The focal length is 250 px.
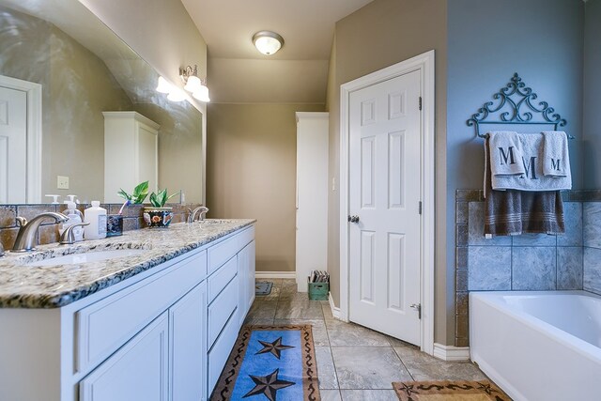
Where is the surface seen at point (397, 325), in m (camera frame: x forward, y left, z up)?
(1.84, -0.70, -0.90)

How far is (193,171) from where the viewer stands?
2326mm

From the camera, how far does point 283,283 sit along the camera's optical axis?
320cm

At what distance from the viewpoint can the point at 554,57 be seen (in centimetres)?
166

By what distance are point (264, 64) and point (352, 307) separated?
2741mm

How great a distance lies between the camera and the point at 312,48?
106 inches

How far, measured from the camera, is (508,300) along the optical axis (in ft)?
5.03

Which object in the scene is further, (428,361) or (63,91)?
(428,361)

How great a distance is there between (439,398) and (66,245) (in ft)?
6.09

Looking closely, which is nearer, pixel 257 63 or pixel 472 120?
pixel 472 120

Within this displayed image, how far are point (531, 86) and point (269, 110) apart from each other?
267cm

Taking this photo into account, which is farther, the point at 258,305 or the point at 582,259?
the point at 258,305

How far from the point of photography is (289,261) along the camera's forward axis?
11.3 ft

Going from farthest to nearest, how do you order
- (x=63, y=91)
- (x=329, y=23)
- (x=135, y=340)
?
(x=329, y=23) > (x=63, y=91) > (x=135, y=340)

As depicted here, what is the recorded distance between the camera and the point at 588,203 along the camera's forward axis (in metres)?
1.63

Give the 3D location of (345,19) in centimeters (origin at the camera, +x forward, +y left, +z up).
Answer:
(219, -38, 156)

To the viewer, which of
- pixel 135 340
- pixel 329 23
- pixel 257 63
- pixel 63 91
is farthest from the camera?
pixel 257 63

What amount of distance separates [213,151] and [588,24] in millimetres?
3541

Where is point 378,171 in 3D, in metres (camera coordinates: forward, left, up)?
(1.94, -0.60, 0.22)

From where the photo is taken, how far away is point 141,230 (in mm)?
1547

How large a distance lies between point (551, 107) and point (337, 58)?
5.12 ft

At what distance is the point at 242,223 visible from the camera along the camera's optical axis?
1.95m

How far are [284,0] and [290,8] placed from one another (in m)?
0.10
